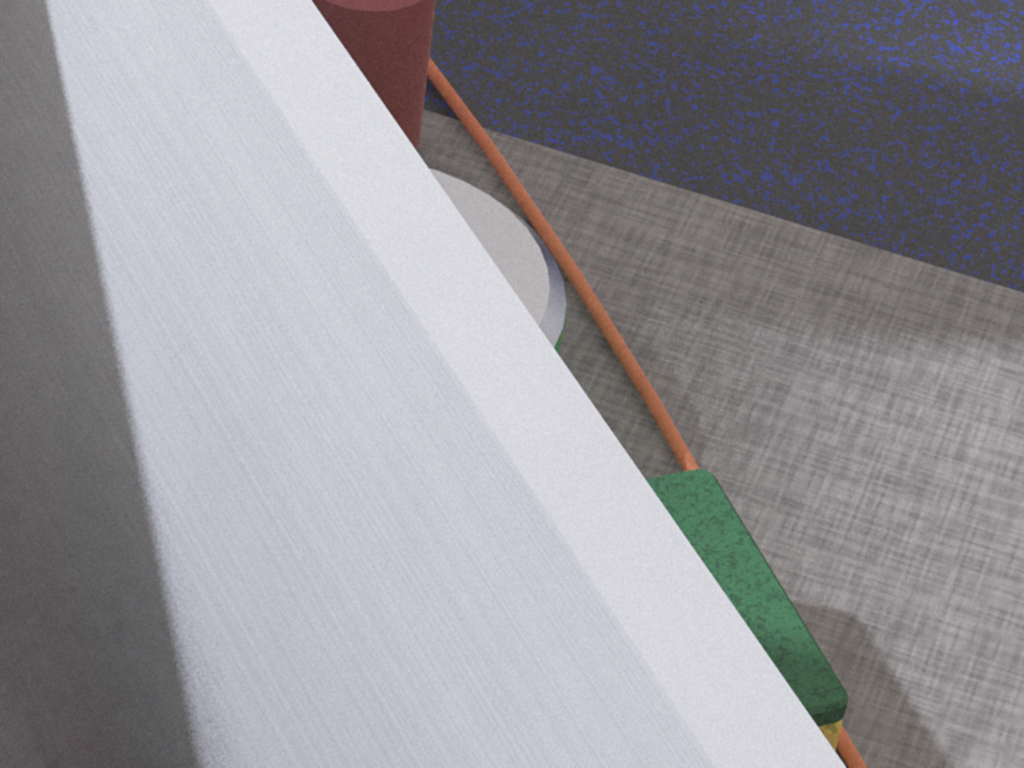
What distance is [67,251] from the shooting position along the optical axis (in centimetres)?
55.0

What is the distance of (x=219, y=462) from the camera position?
1.646ft

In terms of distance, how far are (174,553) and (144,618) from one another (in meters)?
0.027

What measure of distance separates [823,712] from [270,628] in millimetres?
169

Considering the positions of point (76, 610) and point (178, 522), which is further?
point (76, 610)

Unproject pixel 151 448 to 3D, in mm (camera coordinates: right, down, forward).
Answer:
(-57, 10, 532)

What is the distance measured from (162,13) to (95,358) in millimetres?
86

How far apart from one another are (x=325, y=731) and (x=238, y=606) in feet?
0.107

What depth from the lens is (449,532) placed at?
42.3cm

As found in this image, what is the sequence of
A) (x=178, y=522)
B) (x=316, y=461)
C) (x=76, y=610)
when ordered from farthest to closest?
(x=76, y=610) → (x=178, y=522) → (x=316, y=461)

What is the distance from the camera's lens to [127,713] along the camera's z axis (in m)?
0.579

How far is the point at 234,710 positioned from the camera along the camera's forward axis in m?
0.522

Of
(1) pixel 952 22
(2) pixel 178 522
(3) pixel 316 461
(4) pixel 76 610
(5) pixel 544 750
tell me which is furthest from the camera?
(1) pixel 952 22

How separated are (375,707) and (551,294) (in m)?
0.257

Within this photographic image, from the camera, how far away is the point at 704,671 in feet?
1.239

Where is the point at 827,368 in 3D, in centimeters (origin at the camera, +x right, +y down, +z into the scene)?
(7.1, -0.3, 75.6)

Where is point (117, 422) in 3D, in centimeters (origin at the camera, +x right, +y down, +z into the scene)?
(-6.4, 0.6, 54.6)

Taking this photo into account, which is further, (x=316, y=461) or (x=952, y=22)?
(x=952, y=22)

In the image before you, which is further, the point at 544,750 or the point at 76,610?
the point at 76,610

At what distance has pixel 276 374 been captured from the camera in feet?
1.541

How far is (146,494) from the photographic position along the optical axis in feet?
1.771

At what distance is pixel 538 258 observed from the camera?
718mm

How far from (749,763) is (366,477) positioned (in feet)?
0.311
